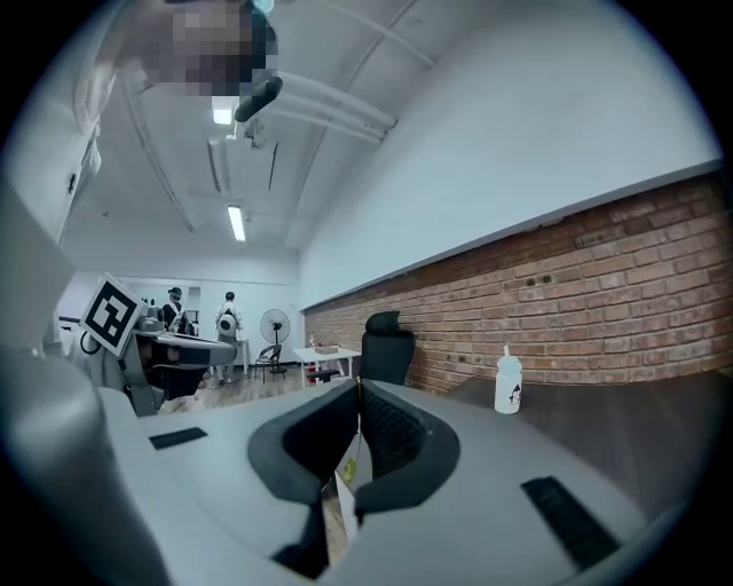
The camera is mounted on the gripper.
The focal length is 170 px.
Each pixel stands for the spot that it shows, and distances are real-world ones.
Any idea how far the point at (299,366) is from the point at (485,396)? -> Roughly 389.3 cm.
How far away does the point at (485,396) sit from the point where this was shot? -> Roughly 54.3 cm.
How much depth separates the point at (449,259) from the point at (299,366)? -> Roughly 267.0 cm.
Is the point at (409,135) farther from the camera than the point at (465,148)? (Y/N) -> Y.
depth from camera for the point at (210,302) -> Roughly 310.1 cm.
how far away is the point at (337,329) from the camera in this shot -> Roughly 230.3 cm.
